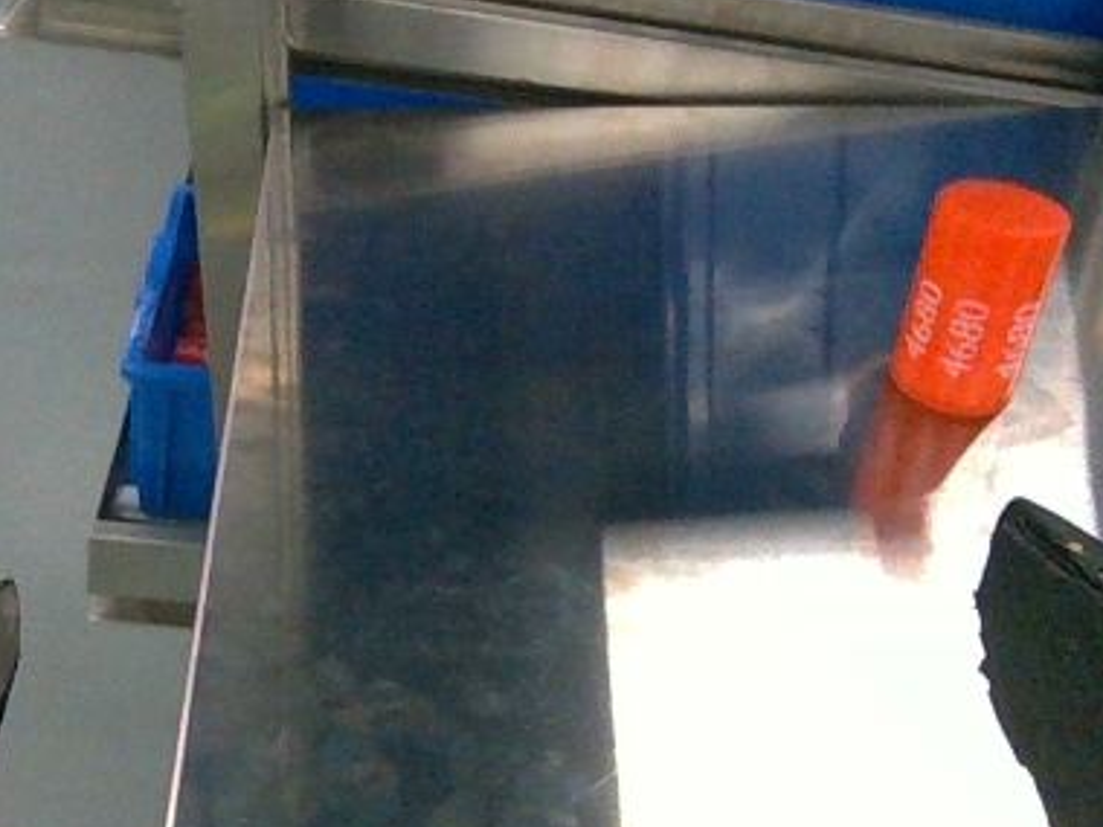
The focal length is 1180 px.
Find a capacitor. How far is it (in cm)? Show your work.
Pixel: (973, 300)
Edge pixels: (936, 413), (1013, 185)
Span in the image = sqrt((1013 - 936)^2 + (413 - 185)^2) = 241 px
Physical span ≈ 9.5 cm
Distance = focal length * physical span / span in the image = 1180 * 9.5 / 241 = 46.5 cm
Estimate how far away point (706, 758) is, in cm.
32.8
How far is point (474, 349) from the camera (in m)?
0.509
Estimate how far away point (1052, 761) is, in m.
0.092
